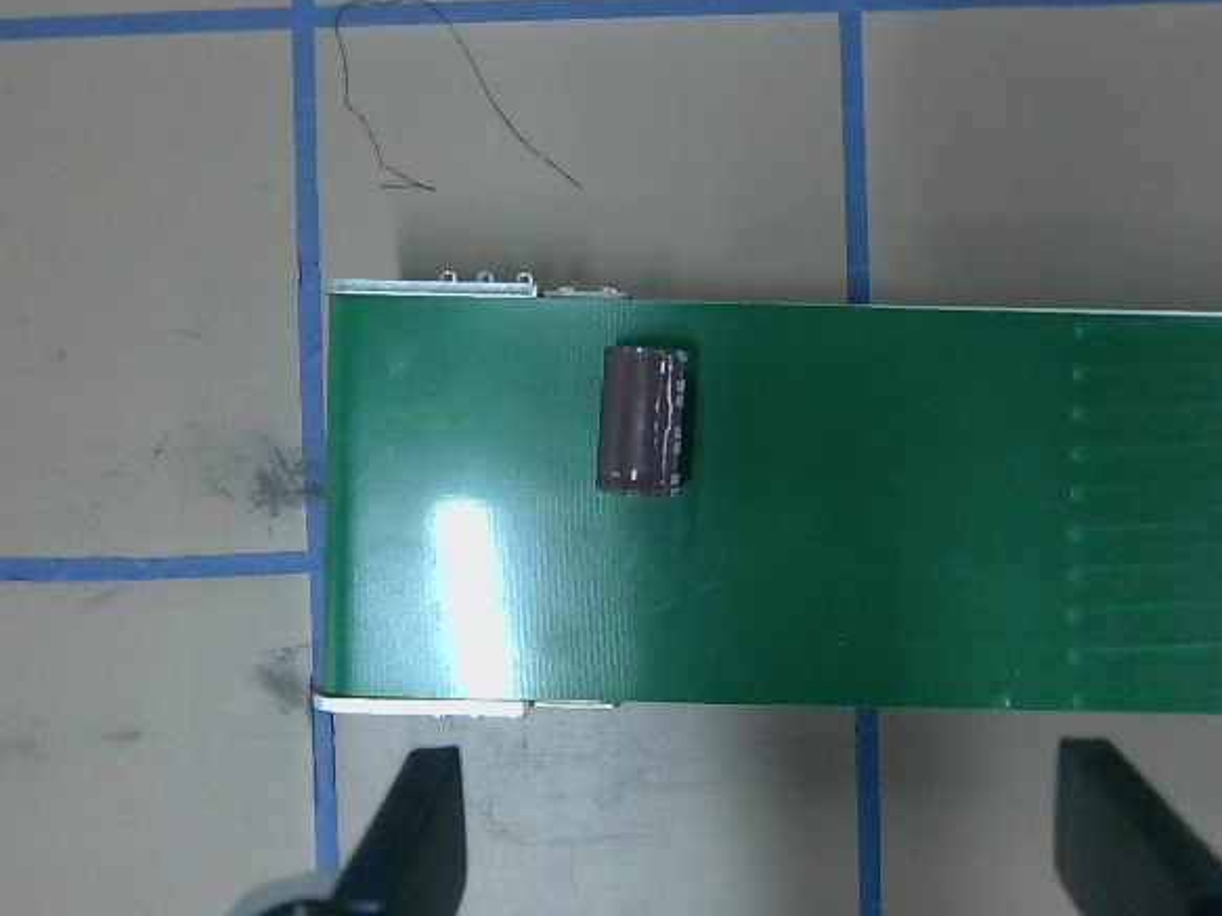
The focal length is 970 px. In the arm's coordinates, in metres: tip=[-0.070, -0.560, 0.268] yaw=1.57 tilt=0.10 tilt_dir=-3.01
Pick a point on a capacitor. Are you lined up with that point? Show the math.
Capacitor: pixel (644, 376)
Where the gripper would land: (717, 566)
Gap right in the picture: about -0.026 m
Gap up in the picture: about 0.072 m
Picture right, in the arm's axes = (cos(yaw), sin(yaw)) = (cos(1.57), sin(1.57)) = (0.001, 1.000)
Picture up, in the arm's axes = (-sin(yaw), cos(yaw)) = (-1.000, 0.001)
Move = gap right * picture right + gap up * picture up = -0.026 * (0.001, 1.000) + 0.072 * (-1.000, 0.001) = (-0.072, -0.026) m
Target = tip + move = (-0.070, -0.560) + (-0.072, -0.026) = (-0.142, -0.586) m
Length of the move = sqrt((-0.072)^2 + (-0.026)^2) = 0.077 m
Lined up (within 0.02 m)? 0.077 >= 0.02, so no
